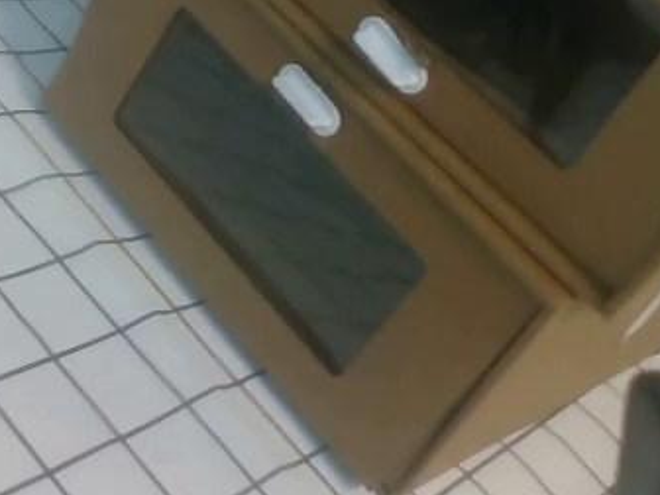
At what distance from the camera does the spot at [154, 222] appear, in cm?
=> roughly 57.9 centimeters
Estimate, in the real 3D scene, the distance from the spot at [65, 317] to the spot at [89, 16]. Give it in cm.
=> roughly 15.6 centimeters
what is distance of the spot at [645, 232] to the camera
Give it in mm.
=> roughly 442 millimeters
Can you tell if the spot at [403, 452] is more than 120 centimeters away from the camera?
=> no
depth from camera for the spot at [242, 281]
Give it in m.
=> roughly 0.549 meters
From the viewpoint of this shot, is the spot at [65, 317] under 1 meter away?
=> yes
